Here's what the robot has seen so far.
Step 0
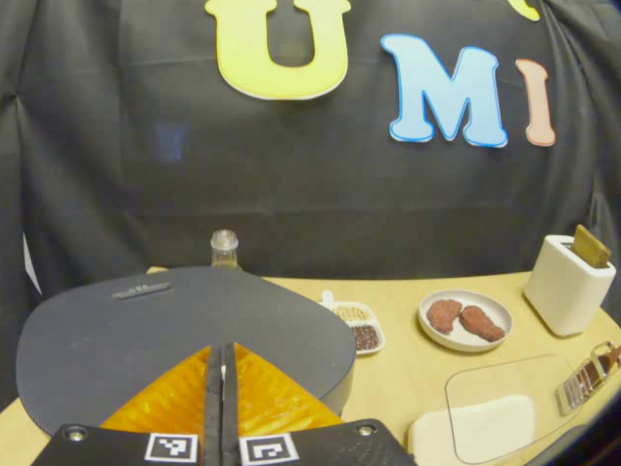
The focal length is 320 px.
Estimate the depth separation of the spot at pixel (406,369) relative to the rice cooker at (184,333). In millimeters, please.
Roughly 240 millimeters.
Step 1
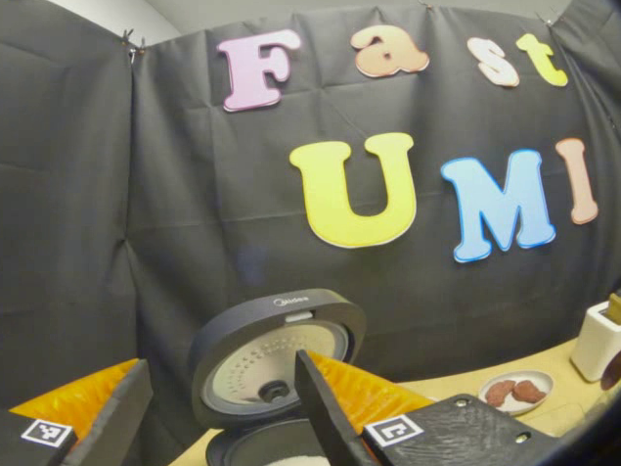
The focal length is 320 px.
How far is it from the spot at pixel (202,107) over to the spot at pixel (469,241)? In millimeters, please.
Roughly 948 millimeters.
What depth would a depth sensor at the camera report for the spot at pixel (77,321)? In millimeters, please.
Roughly 633 millimeters.
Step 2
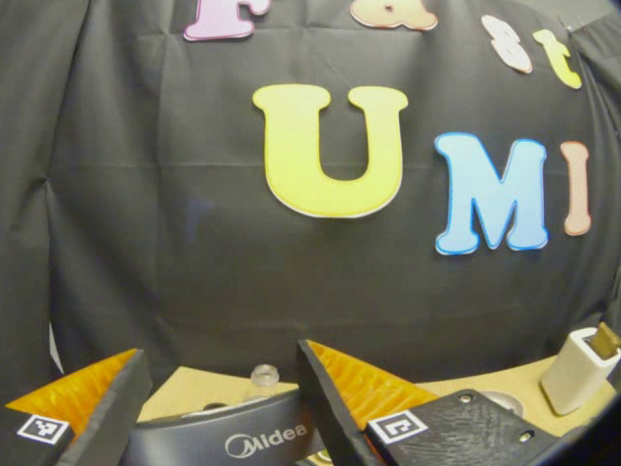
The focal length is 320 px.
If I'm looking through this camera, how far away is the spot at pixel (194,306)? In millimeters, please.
Roughly 638 millimeters.
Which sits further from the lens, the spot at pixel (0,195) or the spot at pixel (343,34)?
The spot at pixel (343,34).
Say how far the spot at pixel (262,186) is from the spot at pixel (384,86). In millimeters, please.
Roughly 399 millimeters.
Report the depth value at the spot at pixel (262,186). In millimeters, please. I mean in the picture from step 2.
Roughly 634 millimeters.
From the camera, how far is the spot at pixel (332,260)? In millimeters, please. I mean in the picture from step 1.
Roughly 818 millimeters.
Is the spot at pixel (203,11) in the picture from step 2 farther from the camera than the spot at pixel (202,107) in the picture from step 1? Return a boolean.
False
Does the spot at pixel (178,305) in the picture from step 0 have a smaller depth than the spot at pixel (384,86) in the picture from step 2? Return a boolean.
True
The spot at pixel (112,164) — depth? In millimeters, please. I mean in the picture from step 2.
Roughly 599 millimeters.
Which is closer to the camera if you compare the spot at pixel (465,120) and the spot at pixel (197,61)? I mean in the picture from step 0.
The spot at pixel (197,61).
